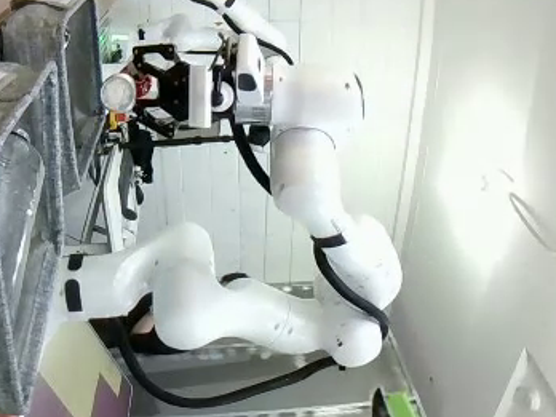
farther of pixel (435, 347) and pixel (277, 98) - pixel (435, 347)
farther of pixel (115, 376) and pixel (112, 230) - pixel (112, 230)
farther of pixel (77, 213) and pixel (473, 66) - pixel (473, 66)
pixel (141, 178) observed depth - 2.6 m
Euclidean pixel (435, 347)–pixel (473, 66) - 1.6 m
